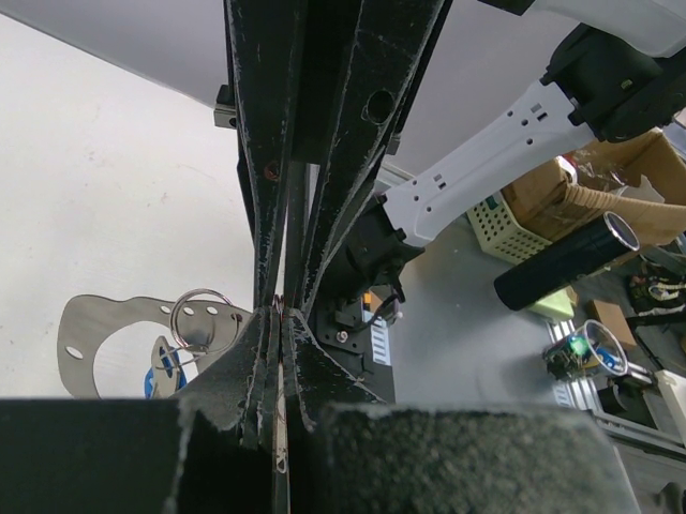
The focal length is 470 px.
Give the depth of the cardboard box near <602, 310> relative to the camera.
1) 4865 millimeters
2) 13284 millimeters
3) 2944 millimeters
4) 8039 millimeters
3)
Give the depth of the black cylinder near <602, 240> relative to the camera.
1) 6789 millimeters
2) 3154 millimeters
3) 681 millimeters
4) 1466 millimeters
3)
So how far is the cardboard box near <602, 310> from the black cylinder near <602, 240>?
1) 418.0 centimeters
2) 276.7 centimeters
2)
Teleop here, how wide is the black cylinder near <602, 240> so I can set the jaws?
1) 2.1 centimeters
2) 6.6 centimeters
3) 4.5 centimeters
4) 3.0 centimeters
2)
